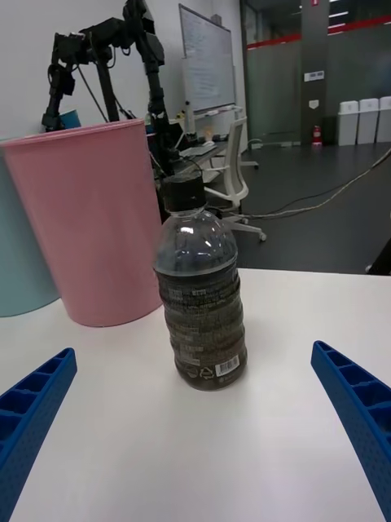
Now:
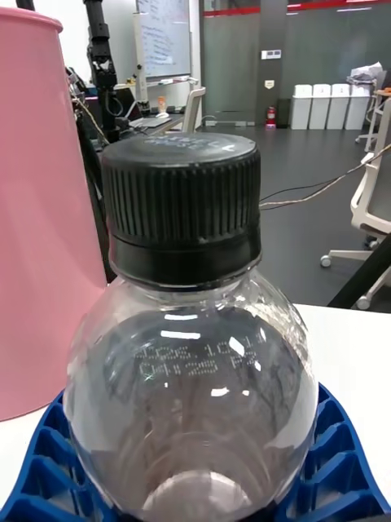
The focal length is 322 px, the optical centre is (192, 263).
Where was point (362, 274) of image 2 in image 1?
[375, 266]
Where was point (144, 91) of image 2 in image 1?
[192, 124]
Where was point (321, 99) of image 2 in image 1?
[369, 113]
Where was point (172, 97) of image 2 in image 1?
[217, 126]
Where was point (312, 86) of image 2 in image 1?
[358, 102]
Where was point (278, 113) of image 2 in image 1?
[324, 131]
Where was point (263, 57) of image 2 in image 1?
[306, 79]
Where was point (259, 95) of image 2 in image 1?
[303, 116]
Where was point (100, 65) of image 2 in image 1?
[157, 116]
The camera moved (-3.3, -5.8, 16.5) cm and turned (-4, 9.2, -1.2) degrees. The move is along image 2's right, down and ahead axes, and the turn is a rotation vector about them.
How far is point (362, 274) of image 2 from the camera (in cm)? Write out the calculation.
Match in image 1: (375, 266)
Lens distortion: small
Without the rotation = (375, 266) rotated by (4, -9.2, 1.2) degrees = (312, 247)
Shift in x = 312 - 362 = -50 px
Pixels from centre = 312 - 192 = 120 px
Depth = (focal length * move right - pixels from centre * move ahead) / shift = (322 * (-3.3) - 120 * 16.5) / (-50) = (-1062.6 - 1980) / (-50) = -3042.6 / (-50) = 60.9 cm
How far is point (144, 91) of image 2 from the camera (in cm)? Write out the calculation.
Match in image 1: (192, 124)
Lens distortion: small
Without the rotation = (192, 124) rotated by (4, -9.2, 1.2) degrees = (142, 94)
Shift in y = 94 - 91 = 3 px, too small to triangulate
Depth by eye ≈ 271.6 cm
